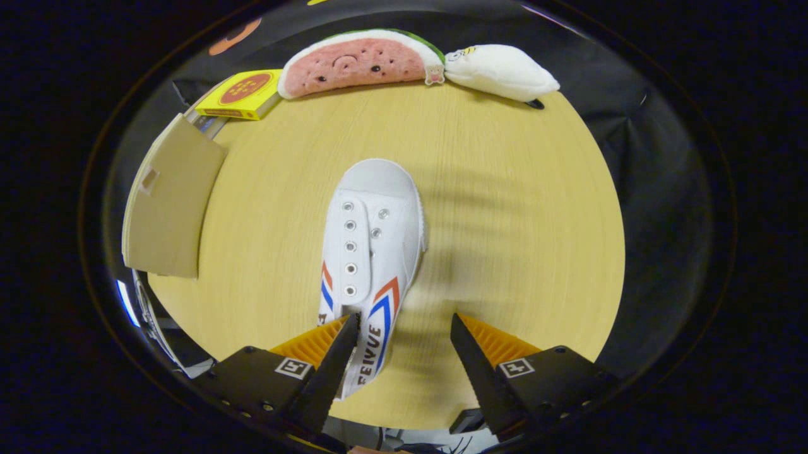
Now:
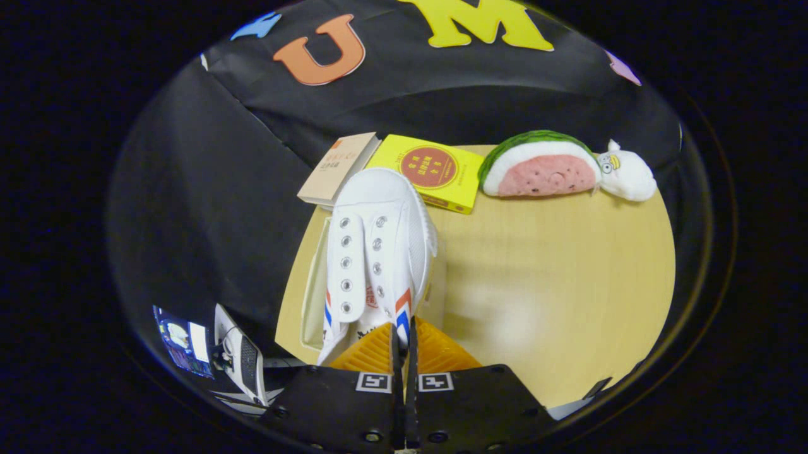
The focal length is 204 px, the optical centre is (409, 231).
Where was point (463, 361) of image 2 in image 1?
on the gripper
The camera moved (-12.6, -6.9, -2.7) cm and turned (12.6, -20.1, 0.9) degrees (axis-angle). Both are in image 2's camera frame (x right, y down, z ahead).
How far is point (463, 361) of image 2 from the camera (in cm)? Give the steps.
Match in image 1: it moves with the camera, so can't triangulate
Depth by eye ≈ 7.8 cm
